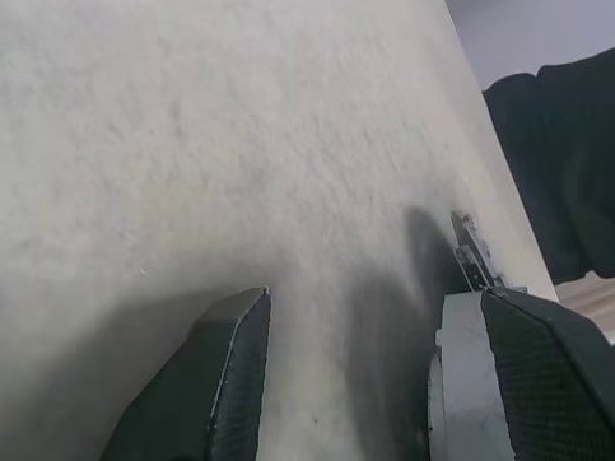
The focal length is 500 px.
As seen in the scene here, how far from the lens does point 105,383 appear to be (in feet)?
0.238

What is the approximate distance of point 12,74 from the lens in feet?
0.263

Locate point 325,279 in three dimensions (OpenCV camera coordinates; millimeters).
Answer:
(5, 13, 133)

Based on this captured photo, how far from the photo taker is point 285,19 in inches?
6.81

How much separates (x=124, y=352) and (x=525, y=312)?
0.212 ft

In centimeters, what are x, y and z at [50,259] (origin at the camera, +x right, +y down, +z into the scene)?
(-3.8, 0.4, 7.4)

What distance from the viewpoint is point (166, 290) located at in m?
0.088

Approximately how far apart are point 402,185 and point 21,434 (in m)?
0.174

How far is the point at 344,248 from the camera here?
0.148 meters

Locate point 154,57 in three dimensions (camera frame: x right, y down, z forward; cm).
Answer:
(-3.2, -3.6, 10.9)

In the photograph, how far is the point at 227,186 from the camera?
0.113 meters

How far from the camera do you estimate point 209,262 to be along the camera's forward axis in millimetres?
99

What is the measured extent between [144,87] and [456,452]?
0.103 meters

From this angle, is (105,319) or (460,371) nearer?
(105,319)

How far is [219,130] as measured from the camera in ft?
0.388

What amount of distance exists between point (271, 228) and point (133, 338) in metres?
0.050

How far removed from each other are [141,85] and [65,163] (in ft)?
0.092

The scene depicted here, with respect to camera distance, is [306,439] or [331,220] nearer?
[306,439]

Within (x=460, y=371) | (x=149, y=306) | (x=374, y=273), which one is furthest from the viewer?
(x=374, y=273)

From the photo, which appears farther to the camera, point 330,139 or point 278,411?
point 330,139

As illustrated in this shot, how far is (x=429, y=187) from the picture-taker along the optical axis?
0.244 meters

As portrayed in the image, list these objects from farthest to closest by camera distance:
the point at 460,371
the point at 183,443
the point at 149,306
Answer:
the point at 460,371, the point at 149,306, the point at 183,443

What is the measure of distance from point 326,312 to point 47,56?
8.0 centimetres
